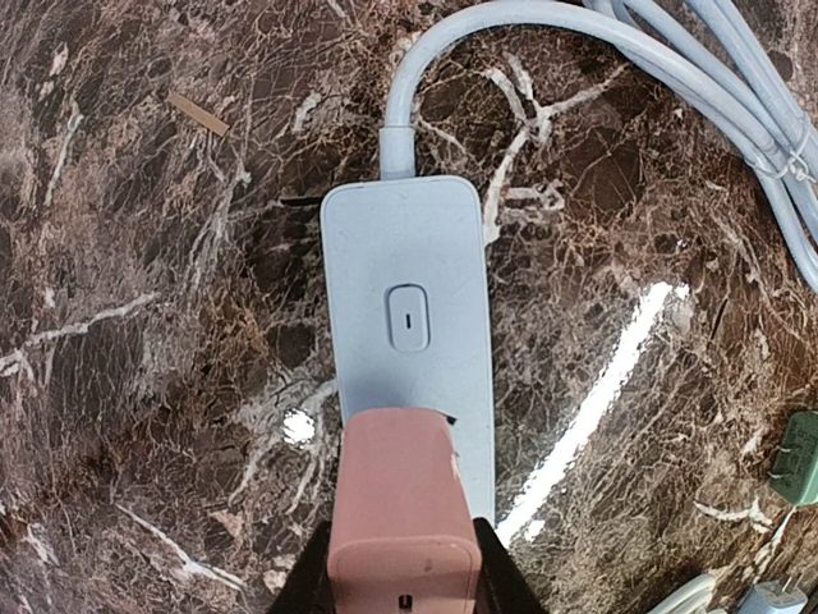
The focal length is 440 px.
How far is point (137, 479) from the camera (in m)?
0.160
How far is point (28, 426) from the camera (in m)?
0.161
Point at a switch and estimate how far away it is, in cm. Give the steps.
Position in the image: (407, 310)
Endpoints: (405, 285), (410, 351)
Span in the image = sqrt((410 - 405)**2 + (351 - 285)**2) = 66 px
Real span ~ 1.8 cm
Distance from the camera = focal length * real span / span in the image = 440 * 1.8 / 66 = 12.0 cm
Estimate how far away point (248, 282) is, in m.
0.147
